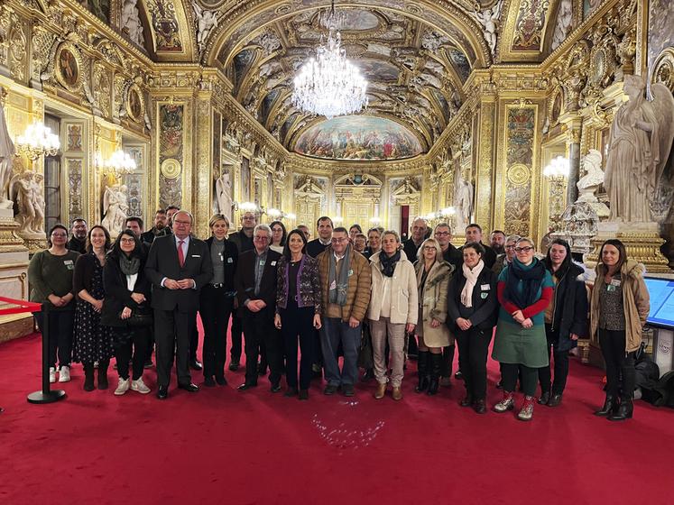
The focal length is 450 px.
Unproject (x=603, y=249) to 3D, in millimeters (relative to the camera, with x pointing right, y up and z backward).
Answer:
(2537, 30, -4328)

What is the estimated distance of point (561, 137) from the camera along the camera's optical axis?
37.9 feet

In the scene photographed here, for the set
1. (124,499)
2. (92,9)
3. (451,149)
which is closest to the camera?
(124,499)

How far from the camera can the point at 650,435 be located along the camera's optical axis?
3.94 metres

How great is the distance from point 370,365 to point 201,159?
10434 mm

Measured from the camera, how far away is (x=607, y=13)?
359 inches

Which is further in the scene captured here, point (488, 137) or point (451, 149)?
point (451, 149)

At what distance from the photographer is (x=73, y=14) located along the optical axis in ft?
30.6

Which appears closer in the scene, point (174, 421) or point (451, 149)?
point (174, 421)

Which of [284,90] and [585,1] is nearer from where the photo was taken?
[585,1]

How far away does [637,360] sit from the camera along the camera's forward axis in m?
5.02

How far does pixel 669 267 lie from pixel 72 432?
282 inches

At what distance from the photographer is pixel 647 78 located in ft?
22.1

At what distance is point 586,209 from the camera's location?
895cm

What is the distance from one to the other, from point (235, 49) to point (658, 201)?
43.5 feet

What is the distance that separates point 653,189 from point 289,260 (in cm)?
511

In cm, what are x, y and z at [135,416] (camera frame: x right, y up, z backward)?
(-184, -150, -415)

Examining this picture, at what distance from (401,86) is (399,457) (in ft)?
70.5

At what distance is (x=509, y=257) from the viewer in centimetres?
554

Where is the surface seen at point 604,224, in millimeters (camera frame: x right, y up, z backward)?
(3828, 394, -6508)

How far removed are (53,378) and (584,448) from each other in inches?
210

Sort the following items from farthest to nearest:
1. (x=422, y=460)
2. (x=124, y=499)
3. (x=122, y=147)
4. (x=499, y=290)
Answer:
(x=122, y=147)
(x=499, y=290)
(x=422, y=460)
(x=124, y=499)

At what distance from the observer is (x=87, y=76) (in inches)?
394
